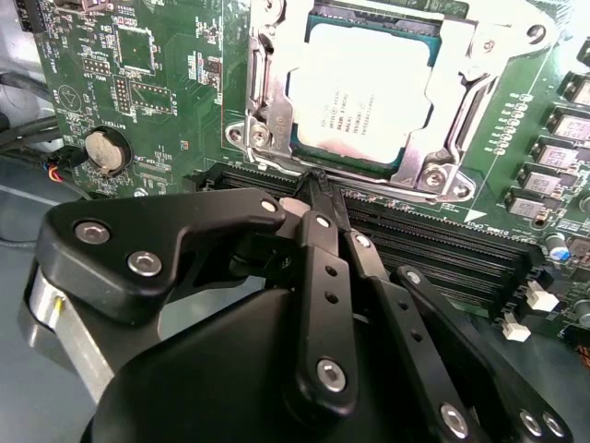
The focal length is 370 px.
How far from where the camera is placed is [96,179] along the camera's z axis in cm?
19.8

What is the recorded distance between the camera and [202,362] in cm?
6.5

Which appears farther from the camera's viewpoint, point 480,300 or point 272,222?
point 480,300

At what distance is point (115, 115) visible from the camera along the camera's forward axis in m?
0.170

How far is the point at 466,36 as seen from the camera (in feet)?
0.360

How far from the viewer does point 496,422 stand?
81mm

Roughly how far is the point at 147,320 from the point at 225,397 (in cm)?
2.3

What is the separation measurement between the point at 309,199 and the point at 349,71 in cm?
4.6

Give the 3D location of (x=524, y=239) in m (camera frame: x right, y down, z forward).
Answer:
(0.094, 0.009, 0.147)

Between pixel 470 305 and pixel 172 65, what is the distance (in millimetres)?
170

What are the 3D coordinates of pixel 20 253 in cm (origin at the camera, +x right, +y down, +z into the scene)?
(-13.3, 1.7, 17.6)

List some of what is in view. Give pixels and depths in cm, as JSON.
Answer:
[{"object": "green motherboard", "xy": [138, 82], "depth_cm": 15.7}, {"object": "silver-white cpu", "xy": [361, 89], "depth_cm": 12.5}]

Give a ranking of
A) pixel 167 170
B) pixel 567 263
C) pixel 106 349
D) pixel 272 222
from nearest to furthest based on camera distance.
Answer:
pixel 106 349
pixel 272 222
pixel 567 263
pixel 167 170

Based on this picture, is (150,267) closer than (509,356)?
Yes

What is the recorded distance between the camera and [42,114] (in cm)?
20.6

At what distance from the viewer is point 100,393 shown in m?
0.063

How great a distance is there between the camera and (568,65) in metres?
0.111

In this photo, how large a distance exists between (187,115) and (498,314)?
0.160m
